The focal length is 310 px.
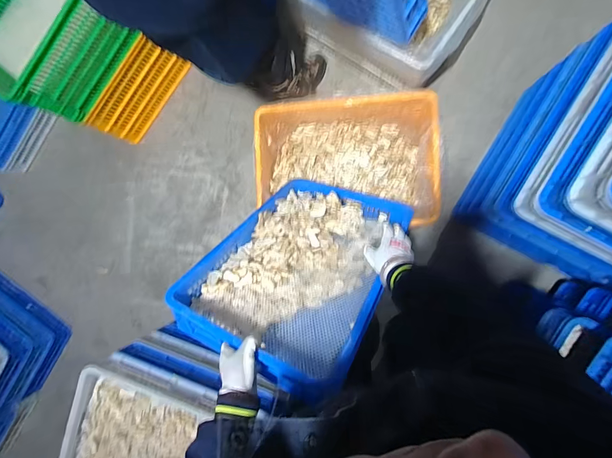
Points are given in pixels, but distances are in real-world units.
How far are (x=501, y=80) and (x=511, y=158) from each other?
0.493 meters

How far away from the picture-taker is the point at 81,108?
3.842ft

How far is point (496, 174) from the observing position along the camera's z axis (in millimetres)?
1005

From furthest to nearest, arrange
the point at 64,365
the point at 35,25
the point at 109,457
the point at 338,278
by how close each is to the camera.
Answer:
the point at 64,365, the point at 35,25, the point at 109,457, the point at 338,278

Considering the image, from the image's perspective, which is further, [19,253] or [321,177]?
[19,253]

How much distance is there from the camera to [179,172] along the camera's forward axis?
146.4cm

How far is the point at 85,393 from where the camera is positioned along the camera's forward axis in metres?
0.906

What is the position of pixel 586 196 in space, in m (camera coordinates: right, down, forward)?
(0.493, -0.057, 0.544)

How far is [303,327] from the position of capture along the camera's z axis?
2.251ft

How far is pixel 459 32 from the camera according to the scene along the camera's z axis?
988 mm

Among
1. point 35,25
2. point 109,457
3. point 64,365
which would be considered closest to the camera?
point 109,457

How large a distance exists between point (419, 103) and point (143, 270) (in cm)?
143.3

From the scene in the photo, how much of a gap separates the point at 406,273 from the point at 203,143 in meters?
1.209

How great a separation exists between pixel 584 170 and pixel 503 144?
543 mm

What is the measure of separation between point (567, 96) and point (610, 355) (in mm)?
639

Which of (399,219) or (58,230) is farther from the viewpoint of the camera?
(58,230)

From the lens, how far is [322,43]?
50.57 inches

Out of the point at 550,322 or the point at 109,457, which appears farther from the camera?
the point at 109,457

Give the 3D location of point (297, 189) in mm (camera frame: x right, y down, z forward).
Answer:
(-29, -136, 1056)

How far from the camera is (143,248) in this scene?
1540 millimetres

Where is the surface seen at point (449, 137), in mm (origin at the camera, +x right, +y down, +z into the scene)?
(597, -381, 1288)

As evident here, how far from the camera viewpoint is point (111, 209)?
1566mm

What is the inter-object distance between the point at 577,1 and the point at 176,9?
1.437 m
